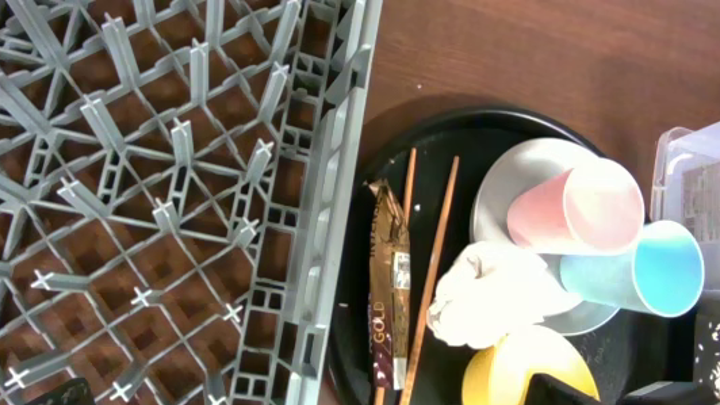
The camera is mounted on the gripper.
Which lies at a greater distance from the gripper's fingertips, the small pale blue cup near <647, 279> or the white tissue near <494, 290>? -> small pale blue cup
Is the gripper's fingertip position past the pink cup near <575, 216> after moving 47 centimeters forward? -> yep
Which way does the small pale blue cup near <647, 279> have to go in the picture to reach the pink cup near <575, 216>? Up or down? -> up
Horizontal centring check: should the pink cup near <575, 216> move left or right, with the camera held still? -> left
